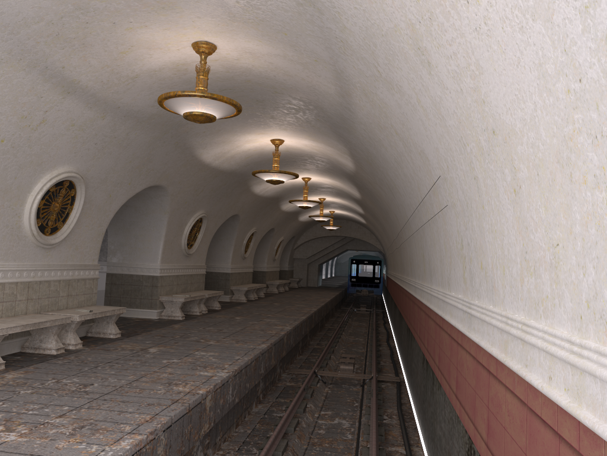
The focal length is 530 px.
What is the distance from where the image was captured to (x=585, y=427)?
67.1 inches

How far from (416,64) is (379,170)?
5.38 metres

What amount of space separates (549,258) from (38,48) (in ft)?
18.2

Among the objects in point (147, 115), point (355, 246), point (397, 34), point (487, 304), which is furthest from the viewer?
point (355, 246)

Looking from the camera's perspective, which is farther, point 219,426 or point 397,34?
point 219,426

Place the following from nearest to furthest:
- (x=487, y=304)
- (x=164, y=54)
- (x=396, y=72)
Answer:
(x=487, y=304) → (x=396, y=72) → (x=164, y=54)

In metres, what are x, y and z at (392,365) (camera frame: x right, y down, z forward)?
(2.25, 3.46, 13.25)

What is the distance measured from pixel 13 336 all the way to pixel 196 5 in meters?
5.10

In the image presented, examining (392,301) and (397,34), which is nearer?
(397,34)

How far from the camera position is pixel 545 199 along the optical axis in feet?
6.60

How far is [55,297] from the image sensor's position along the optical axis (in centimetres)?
815

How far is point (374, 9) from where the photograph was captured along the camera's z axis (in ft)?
11.4

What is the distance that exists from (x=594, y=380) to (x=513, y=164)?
3.44 feet

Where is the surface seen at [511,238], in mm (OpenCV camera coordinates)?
(1015, 51, 2568)

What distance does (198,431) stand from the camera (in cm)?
548

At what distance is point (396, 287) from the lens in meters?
16.8

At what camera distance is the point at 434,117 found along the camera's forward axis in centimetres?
370

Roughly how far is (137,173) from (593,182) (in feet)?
29.2

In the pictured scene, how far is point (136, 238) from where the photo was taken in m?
12.1

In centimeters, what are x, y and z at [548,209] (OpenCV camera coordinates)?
(93, -7, 199)

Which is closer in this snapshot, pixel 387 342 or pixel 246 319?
pixel 246 319

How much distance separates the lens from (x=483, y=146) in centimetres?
278

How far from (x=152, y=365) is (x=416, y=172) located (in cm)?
418
